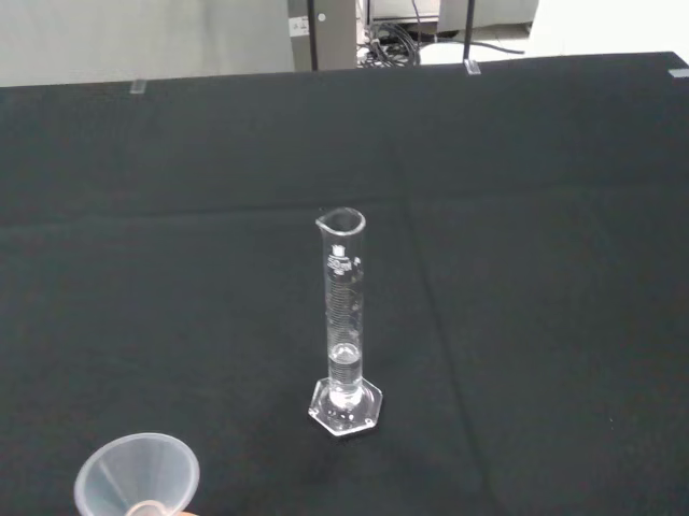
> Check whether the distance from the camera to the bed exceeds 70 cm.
not in this picture
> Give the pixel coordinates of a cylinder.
(342, 324)
